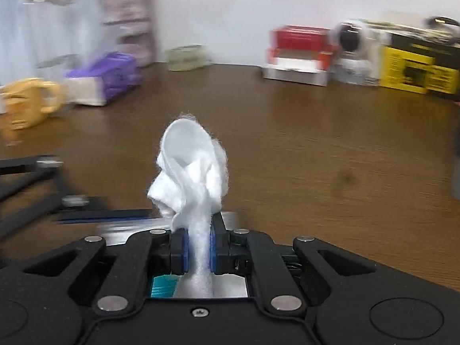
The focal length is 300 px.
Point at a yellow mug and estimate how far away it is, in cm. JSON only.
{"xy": [44, 96], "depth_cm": 52.8}
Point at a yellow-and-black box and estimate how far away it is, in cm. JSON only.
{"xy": [418, 66], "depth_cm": 44.5}
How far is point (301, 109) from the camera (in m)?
0.446
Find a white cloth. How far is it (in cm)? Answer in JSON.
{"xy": [188, 190], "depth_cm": 12.3}
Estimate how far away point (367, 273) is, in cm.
6.2
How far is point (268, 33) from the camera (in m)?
0.656
